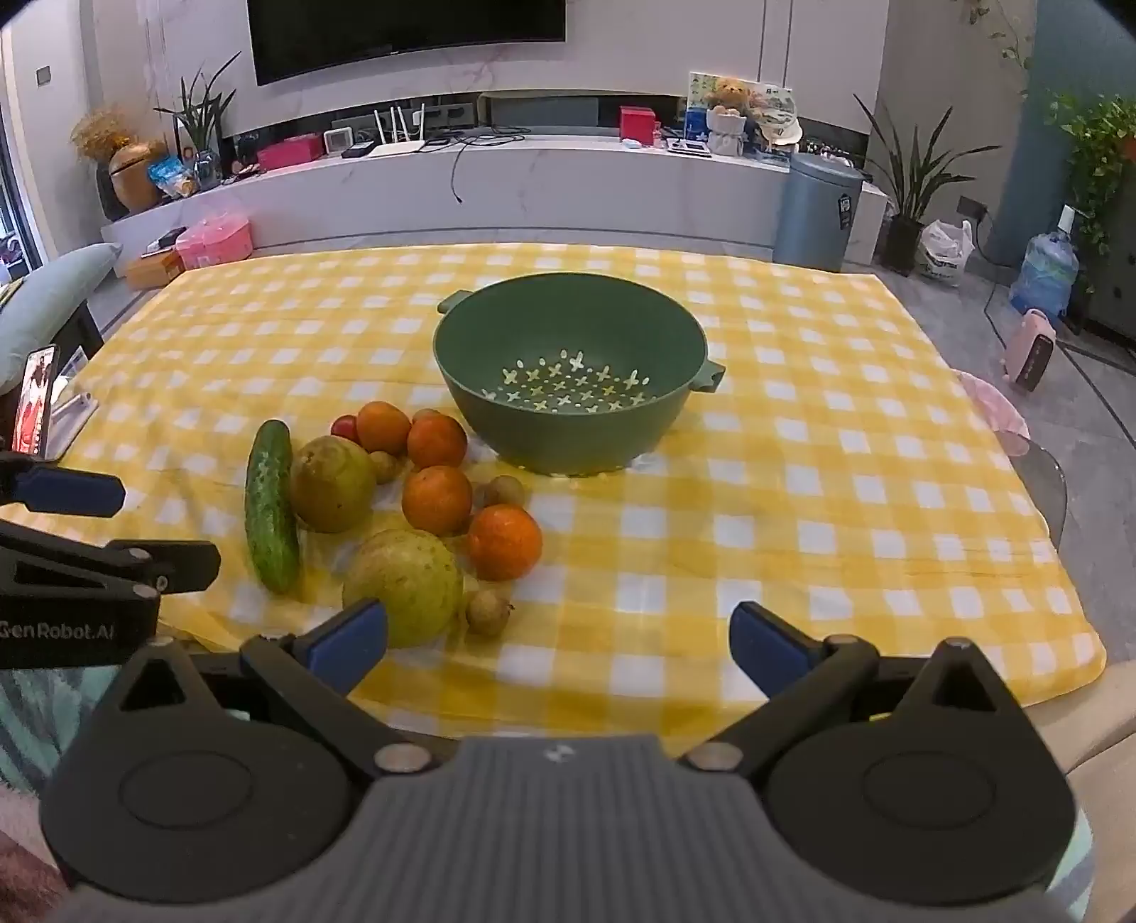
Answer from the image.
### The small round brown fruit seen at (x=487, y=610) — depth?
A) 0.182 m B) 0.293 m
B) 0.293 m

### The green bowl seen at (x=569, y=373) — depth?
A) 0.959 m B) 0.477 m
B) 0.477 m

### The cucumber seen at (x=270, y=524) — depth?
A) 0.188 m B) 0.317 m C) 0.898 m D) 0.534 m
B) 0.317 m

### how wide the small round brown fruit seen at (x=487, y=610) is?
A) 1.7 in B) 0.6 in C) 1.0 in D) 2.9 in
C) 1.0 in

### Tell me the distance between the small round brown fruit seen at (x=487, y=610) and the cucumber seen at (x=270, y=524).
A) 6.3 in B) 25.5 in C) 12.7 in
A) 6.3 in

